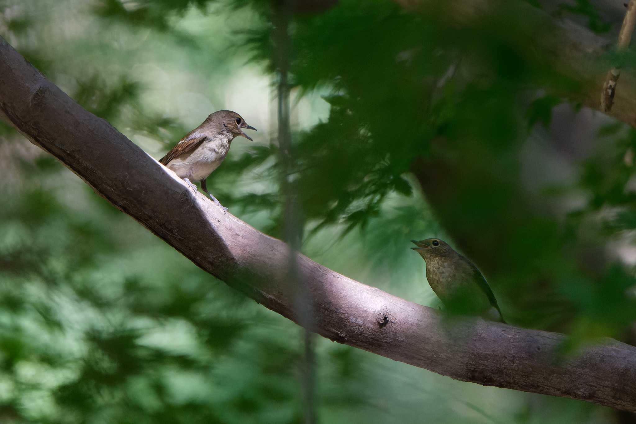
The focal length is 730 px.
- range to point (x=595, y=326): 14.6 inches
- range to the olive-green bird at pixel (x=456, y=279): 27.1 inches
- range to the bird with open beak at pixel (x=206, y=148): 32.3 inches
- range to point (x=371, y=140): 15.7 inches
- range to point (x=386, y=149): 15.8 inches
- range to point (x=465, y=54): 15.1 inches
